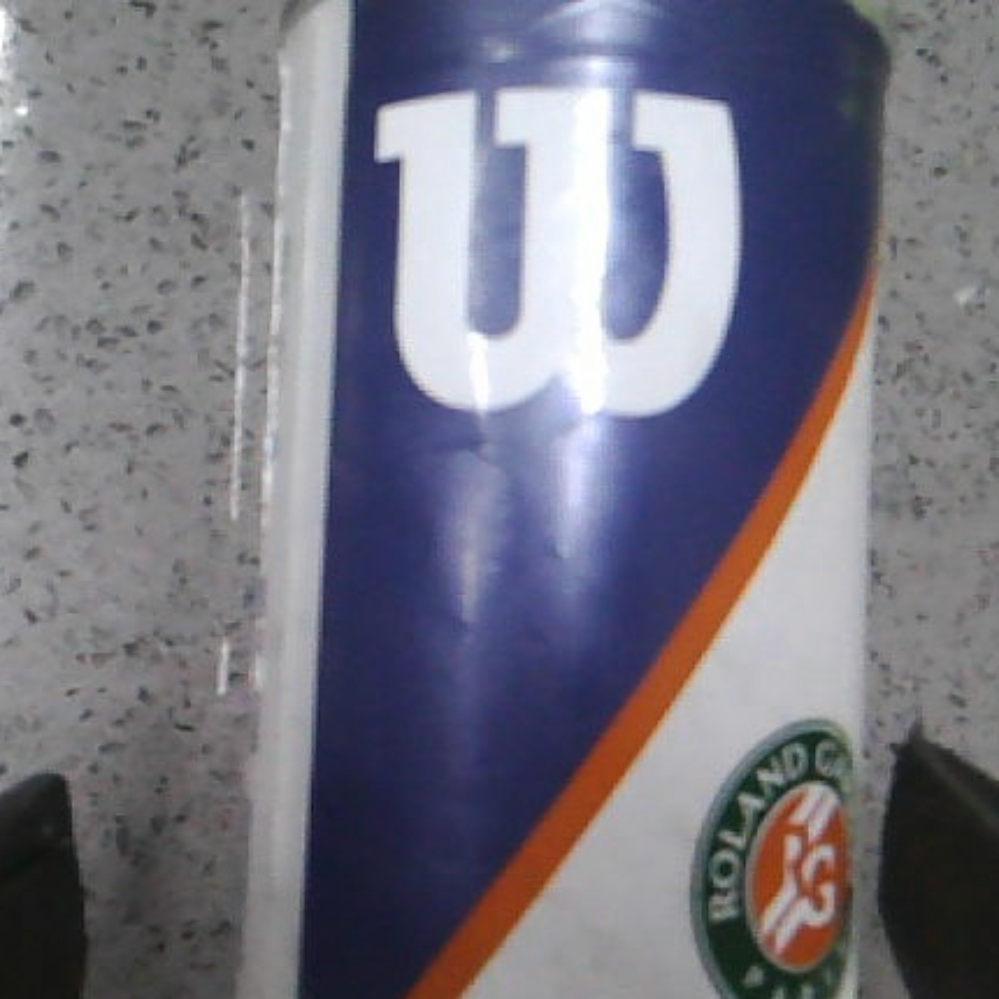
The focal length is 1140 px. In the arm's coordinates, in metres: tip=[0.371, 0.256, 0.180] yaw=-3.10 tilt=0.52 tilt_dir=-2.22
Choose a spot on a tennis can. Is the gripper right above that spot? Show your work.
Tennis can: at (554, 772)
Going straight down, the gripper lands at: (491, 844)
Gap right in the image ≈ -0.002 m
Gap up in the image ≈ 0.010 m
Image right, in the arm's axes = (cos(yaw), sin(yaw)) = (cos(-3.10), sin(-3.10)) = (-0.999, -0.042)
Image up, in the arm's axes = (-sin(yaw), cos(yaw)) = (0.042, -0.999)
Move = gap right × image right + gap up × image up = -0.002 × (-0.999, -0.042) + 0.010 × (0.042, -0.999) = (0.002, -0.010) m
New position = tip + move = (0.371, 0.256) + (0.002, -0.010) = (0.373, 0.246) m
Distance to move = √(0.002² + (-0.010)²) = 0.010 m
Lined up (within 0.02 m)? 0.010 < 0.02, so yes
